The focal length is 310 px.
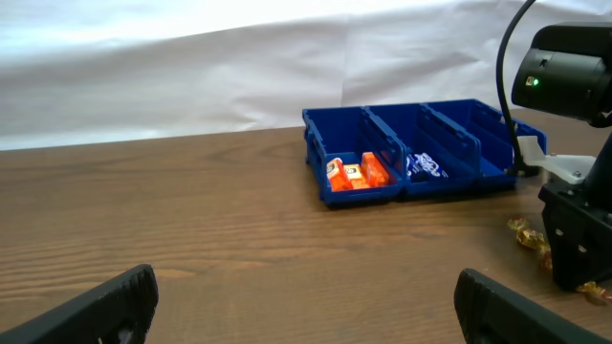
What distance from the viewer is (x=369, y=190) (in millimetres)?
381

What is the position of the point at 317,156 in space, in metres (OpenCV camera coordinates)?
(0.024, -0.022, 0.402)

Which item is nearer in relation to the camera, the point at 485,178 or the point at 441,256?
the point at 441,256

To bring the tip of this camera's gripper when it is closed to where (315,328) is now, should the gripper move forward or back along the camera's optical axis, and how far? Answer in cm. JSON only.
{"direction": "forward", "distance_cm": 16.6}

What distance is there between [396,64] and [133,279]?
1.988 ft

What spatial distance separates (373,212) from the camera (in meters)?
0.393

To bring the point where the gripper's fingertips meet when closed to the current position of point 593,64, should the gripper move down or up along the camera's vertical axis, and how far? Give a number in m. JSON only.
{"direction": "up", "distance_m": 0.112}

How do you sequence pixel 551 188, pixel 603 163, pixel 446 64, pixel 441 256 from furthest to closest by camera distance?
pixel 446 64 → pixel 441 256 → pixel 551 188 → pixel 603 163

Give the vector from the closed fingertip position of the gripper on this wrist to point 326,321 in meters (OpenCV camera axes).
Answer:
(0.023, 0.093, 0.171)

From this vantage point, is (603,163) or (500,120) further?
(500,120)

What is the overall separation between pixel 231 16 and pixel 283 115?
193mm

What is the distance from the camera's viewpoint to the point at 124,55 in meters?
0.508

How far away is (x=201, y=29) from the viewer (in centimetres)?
50.7

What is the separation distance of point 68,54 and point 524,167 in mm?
653

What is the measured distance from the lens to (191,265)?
1.061 feet

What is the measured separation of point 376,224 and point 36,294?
14.06 inches

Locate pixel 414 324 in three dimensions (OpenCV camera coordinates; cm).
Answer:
(9.8, 13.0, 26.4)

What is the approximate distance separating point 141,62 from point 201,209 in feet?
0.965

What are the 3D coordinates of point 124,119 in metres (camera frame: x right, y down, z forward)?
(-0.319, -0.097, 0.563)

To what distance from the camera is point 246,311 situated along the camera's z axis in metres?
0.276

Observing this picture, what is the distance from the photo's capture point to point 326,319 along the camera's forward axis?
0.881ft

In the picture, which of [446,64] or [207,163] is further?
[446,64]

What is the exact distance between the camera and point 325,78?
584 millimetres

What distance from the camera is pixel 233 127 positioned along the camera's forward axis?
1.983ft

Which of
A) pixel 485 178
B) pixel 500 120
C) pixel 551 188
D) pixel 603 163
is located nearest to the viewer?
pixel 603 163

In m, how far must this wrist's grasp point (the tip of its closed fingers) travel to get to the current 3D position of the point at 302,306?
0.203

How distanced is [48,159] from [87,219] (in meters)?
0.226
